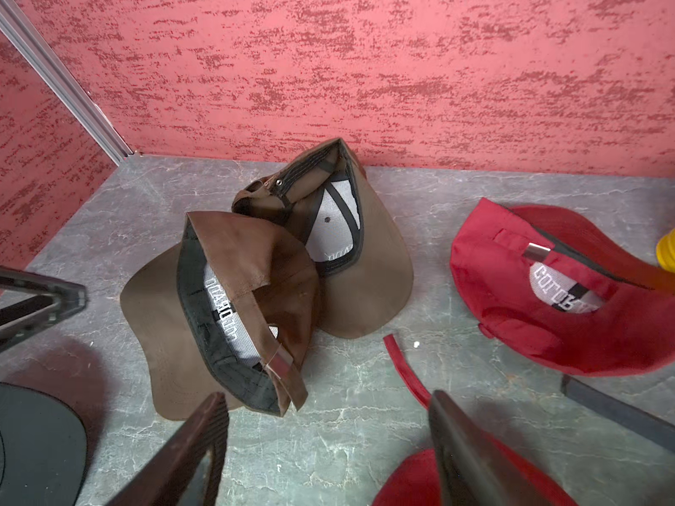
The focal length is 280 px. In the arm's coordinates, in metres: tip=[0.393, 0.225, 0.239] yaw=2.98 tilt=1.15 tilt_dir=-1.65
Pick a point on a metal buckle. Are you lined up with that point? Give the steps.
Metal buckle: at (279, 363)
Where the gripper would land if it went straight down: (370, 463)
Error right in the picture ≈ -0.062 m
Error up in the picture ≈ 0.056 m
Picture right, in the arm's axes = (cos(yaw), sin(yaw)) = (cos(2.98), sin(2.98)) = (-0.987, 0.161)
Picture up, in the arm's axes = (-sin(yaw), cos(yaw)) = (-0.161, -0.987)
Move = error right × picture right + error up × picture up = -0.062 × (-0.987, 0.161) + 0.056 × (-0.161, -0.987) = (0.052, -0.065) m
New position = tip + move = (0.393, 0.225) + (0.052, -0.065) = (0.445, 0.160) m
Distance to move = √(0.052² + (-0.065)²) = 0.083 m
Lined up (within 0.02 m)? 0.083 ≥ 0.02, so no
